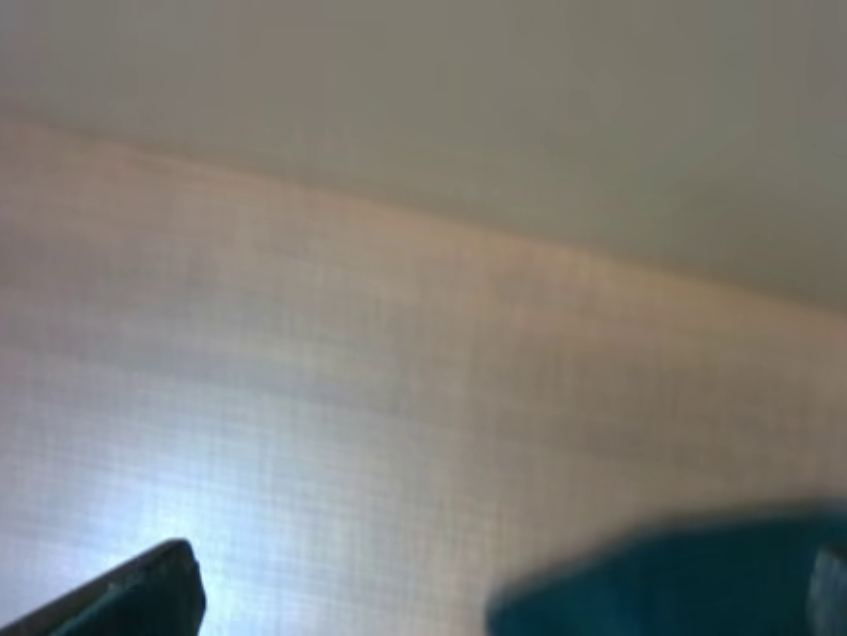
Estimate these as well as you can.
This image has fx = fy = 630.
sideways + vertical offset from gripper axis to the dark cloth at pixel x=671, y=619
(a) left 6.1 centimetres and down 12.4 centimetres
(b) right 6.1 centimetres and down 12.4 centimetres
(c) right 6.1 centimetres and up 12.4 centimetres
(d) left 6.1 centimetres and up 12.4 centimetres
b
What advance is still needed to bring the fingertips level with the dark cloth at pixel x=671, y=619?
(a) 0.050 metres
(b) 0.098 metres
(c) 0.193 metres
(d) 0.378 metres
b
